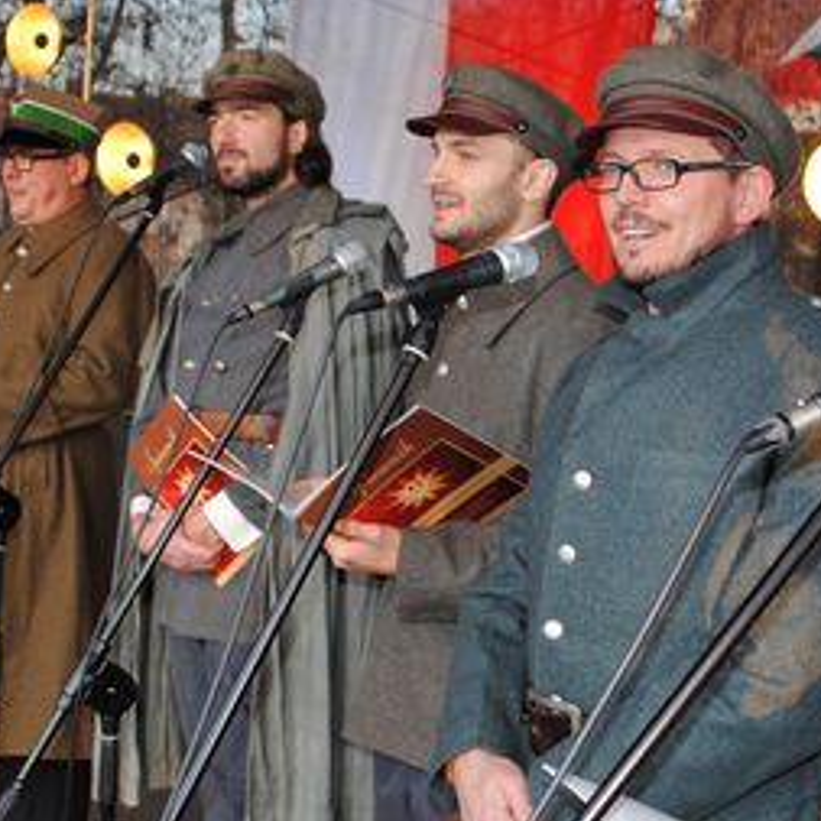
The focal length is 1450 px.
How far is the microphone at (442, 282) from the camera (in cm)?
166.9
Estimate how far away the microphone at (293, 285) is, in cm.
190.1
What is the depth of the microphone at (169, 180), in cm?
237.9
